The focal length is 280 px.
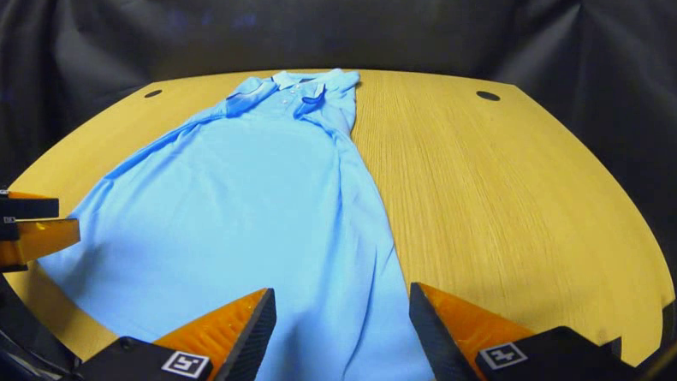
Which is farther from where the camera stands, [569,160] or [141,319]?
[569,160]

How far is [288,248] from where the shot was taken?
0.213 metres

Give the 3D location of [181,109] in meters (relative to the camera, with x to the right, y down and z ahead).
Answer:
(-0.310, -0.176, 0.451)

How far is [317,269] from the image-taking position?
0.196 metres

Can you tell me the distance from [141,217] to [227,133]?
0.180m

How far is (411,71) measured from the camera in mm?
619

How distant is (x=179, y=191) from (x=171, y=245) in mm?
80

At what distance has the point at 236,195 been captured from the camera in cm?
26.0

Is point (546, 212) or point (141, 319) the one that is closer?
point (141, 319)

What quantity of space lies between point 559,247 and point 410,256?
15.4 cm

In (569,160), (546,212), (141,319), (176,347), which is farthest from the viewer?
(569,160)

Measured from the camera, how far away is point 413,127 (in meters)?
0.367

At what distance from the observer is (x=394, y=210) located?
24.2 centimetres

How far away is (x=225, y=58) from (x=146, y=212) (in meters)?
0.571

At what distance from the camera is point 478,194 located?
25.4cm

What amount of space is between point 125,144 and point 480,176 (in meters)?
0.531

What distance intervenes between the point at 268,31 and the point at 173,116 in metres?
0.345

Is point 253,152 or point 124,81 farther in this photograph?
point 124,81

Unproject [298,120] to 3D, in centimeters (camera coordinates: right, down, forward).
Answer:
(-5.8, -11.4, 37.8)

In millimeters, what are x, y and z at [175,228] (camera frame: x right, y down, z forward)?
(-154, 43, 225)

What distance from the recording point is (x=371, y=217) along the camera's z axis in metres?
0.232

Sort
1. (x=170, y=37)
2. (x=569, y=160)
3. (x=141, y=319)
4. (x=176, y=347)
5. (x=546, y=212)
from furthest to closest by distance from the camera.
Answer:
(x=170, y=37)
(x=569, y=160)
(x=546, y=212)
(x=141, y=319)
(x=176, y=347)

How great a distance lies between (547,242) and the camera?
199 mm
